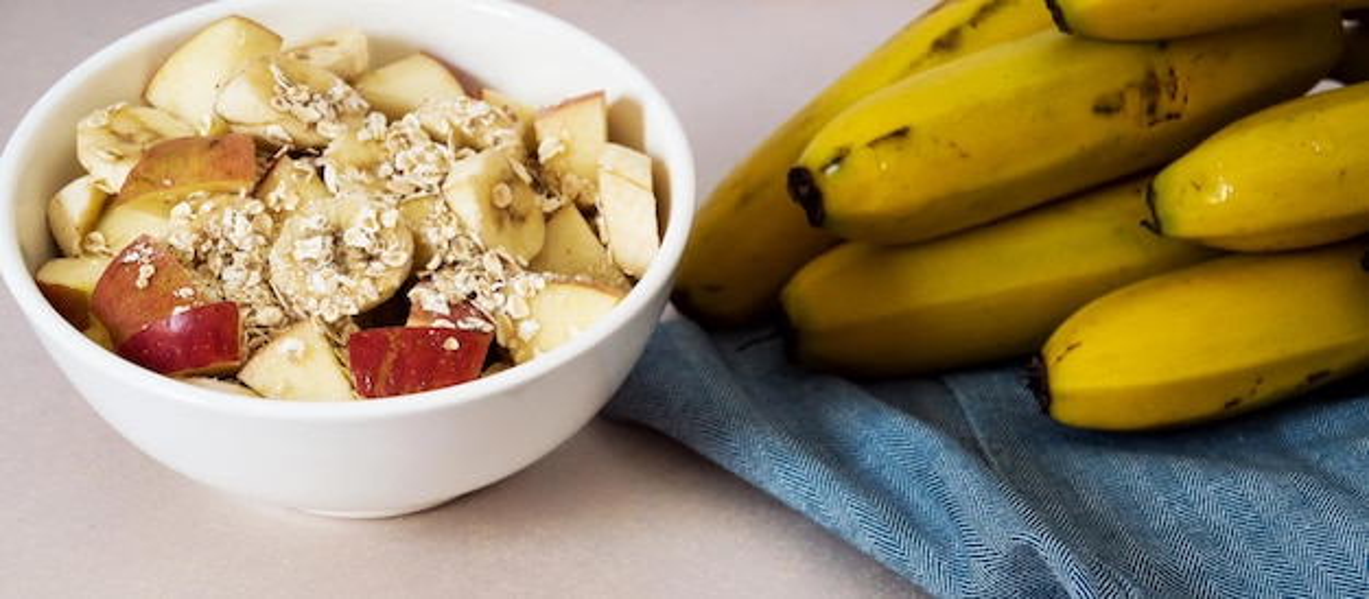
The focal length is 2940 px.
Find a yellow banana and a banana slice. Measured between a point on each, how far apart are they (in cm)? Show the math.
Yellow banana: pixel (1044, 125), depth ≈ 66.5 cm
Banana slice: pixel (340, 259), depth ≈ 62.9 cm
Gap across the image ≈ 15.8 cm
Depth gap = 66.5 − 62.9 = 3.6 cm
Total distance = √(gap across the image² + depth gap²) = √(15.8² + 3.6²) = 16.2 cm
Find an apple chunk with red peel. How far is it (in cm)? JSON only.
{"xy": [414, 359], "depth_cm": 61.1}
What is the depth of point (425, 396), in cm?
59.7
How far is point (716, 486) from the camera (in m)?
0.678
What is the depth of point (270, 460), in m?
0.606
